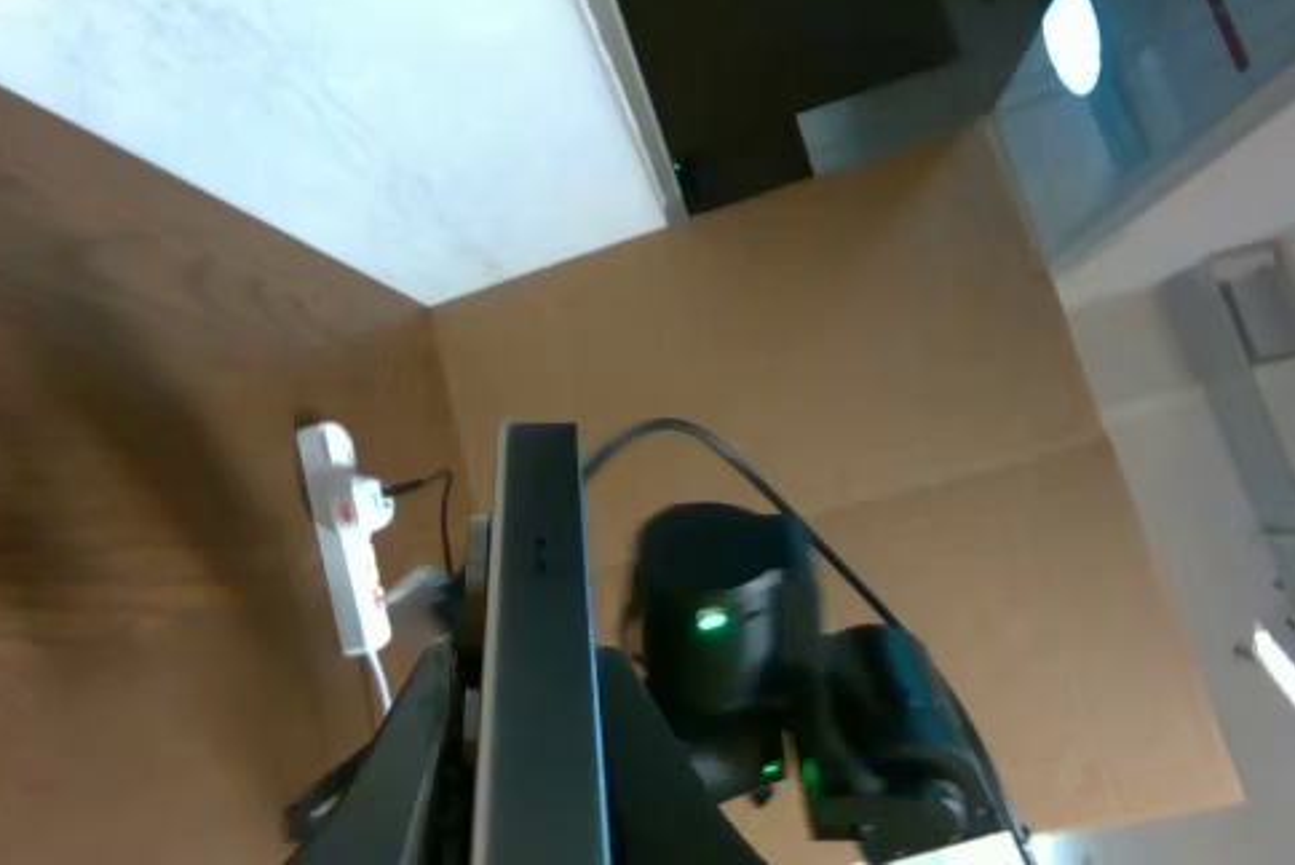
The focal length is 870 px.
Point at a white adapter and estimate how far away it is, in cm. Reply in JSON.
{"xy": [351, 504], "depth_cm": 75.7}
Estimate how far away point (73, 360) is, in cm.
55.0
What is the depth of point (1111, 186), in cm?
289.7
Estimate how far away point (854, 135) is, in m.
1.121
